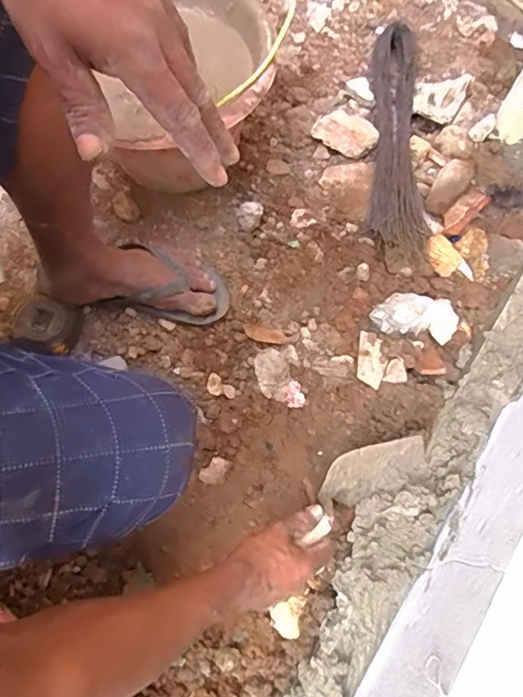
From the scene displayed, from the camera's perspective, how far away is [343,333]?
78.5cm

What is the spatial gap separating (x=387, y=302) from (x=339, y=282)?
0.258 ft

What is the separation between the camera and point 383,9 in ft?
3.386

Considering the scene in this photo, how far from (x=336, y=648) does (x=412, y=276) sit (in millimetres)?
525

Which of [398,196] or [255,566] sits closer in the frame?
[255,566]

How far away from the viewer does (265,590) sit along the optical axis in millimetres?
535

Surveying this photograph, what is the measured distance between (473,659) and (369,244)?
1.890ft

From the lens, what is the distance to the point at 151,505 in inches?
15.66

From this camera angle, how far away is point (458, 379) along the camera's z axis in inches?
30.10

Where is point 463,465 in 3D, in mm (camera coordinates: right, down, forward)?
(253, 146, 658)

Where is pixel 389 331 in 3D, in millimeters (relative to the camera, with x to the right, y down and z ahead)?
(192, -25, 790)

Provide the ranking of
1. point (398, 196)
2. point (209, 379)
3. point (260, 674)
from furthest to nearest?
point (398, 196)
point (209, 379)
point (260, 674)

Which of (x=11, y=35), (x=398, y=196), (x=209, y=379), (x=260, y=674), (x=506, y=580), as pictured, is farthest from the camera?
(x=398, y=196)

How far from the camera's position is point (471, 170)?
84.9 centimetres

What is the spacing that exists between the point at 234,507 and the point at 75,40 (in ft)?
1.825

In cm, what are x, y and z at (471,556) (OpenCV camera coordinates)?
(20.8, 20.6, 52.0)

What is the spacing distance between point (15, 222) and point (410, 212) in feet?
1.982

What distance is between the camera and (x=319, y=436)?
71.6 cm

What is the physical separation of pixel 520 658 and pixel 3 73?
1.956ft

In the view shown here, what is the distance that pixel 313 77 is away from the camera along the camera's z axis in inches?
37.12

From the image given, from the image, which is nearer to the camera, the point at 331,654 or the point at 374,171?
the point at 331,654

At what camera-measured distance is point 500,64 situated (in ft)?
3.252

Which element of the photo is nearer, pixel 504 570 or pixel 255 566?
pixel 504 570
